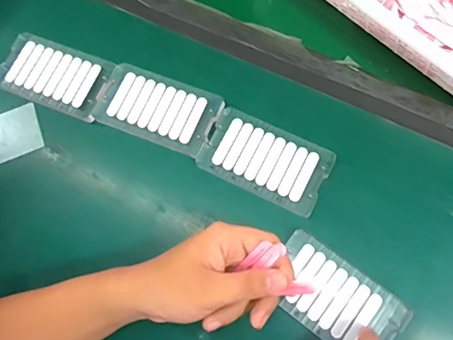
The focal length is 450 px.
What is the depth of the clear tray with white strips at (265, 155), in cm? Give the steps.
Edges: (210, 136), (319, 188)
Physical span ≈ 11.8 cm
Span in pixels = sqrt((319 - 210)^2 + (188 - 136)^2) = 121 px
Depth = focal length * physical span / span in pixels = 450 * 11.8 / 121 = 43.9 cm
